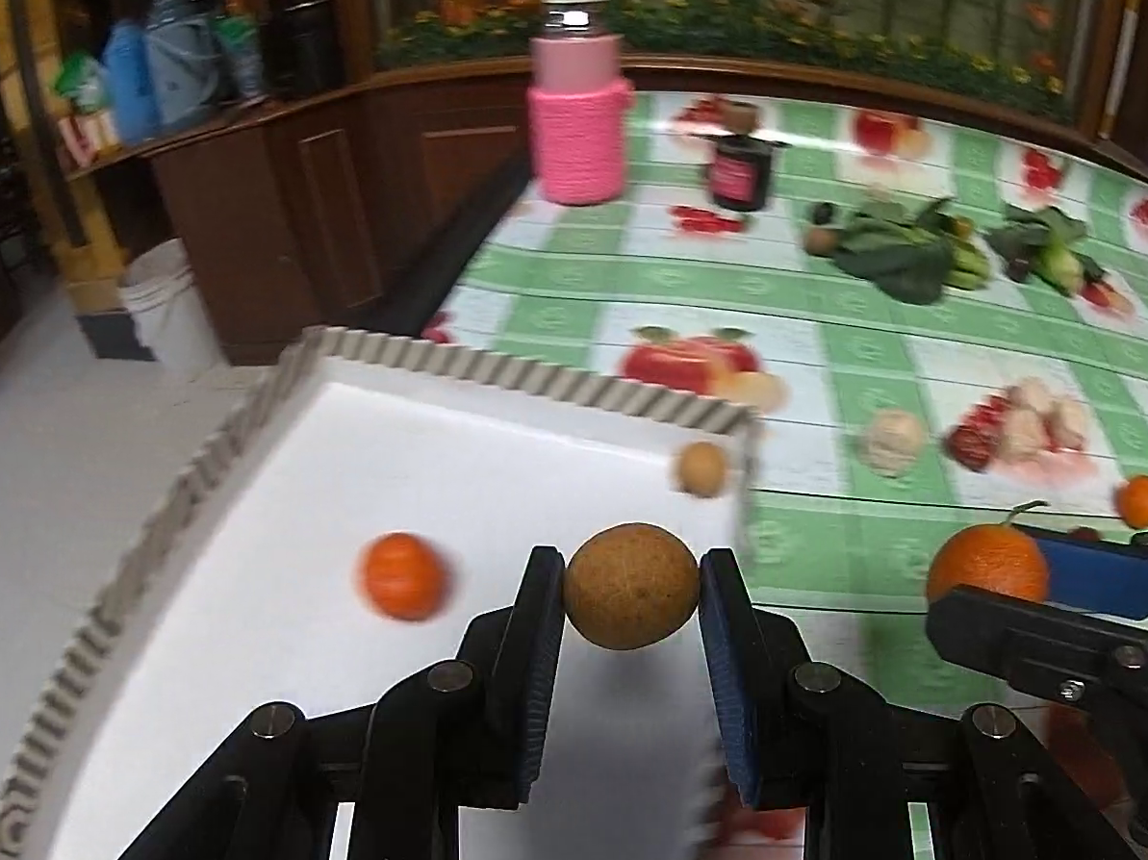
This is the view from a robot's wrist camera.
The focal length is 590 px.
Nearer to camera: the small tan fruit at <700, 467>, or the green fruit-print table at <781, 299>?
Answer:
the small tan fruit
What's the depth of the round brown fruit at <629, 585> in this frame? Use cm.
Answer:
about 10.5 centimeters
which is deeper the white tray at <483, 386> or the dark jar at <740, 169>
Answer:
the dark jar
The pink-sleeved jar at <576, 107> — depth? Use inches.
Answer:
about 16.2 inches
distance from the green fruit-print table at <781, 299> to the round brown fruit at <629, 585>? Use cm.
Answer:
about 31.2 centimeters
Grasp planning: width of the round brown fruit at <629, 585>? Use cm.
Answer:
about 2.6 centimeters
